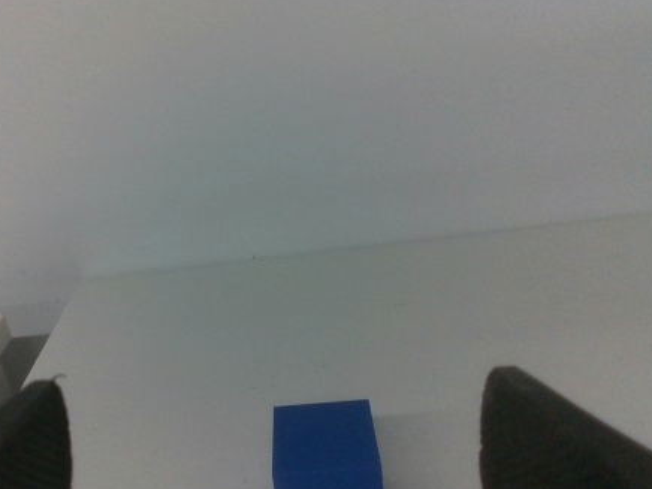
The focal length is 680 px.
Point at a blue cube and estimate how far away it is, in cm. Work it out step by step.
Location: (328, 467)
Endpoints: (272, 466), (379, 458)
Size in pixels = sqrt((379 - 272)^2 + (466 - 458)^2) = 107 px
True size ≈ 5.0 cm
Distance from the camera = focal length * true size / size in pixels = 680 * 5.0 / 107 = 31.8 cm
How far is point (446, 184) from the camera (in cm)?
61.2
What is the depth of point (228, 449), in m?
0.405
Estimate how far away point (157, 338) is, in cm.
53.8
